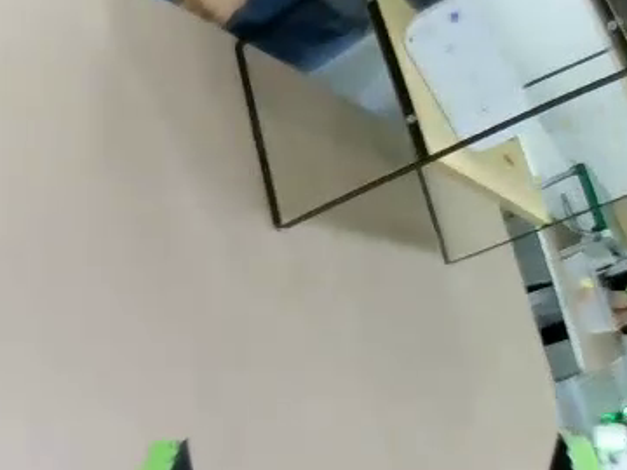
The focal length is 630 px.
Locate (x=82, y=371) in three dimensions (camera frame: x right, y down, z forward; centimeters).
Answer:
(-13.6, 7.9, 34.9)

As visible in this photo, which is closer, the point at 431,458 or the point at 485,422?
the point at 431,458

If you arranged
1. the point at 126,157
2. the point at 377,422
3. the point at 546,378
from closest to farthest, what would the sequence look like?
1. the point at 126,157
2. the point at 377,422
3. the point at 546,378

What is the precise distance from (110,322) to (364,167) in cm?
45.9

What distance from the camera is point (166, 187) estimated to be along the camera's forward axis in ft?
1.541

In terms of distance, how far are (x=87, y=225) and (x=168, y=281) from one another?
7.3 cm

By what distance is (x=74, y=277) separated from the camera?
1.214 ft

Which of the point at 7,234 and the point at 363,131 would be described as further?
the point at 363,131

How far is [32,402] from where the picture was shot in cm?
31.3

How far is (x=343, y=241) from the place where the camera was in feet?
2.183

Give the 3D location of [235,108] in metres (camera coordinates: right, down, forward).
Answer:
(-0.073, -0.120, 0.587)

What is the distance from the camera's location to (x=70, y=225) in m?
0.382

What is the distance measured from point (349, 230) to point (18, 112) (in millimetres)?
393

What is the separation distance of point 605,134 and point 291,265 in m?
3.367

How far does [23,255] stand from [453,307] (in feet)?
2.062

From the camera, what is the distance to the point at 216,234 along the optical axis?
0.499 m

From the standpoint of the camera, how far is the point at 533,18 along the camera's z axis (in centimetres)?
249.1

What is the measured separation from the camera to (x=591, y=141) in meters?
3.442

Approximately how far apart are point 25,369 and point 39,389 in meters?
0.013

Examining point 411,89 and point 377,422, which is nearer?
point 411,89

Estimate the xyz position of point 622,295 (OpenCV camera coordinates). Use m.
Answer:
(1.243, 0.231, 2.323)

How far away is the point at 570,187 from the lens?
6.956 feet

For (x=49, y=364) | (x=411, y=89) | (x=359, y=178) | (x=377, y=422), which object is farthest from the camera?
(x=359, y=178)
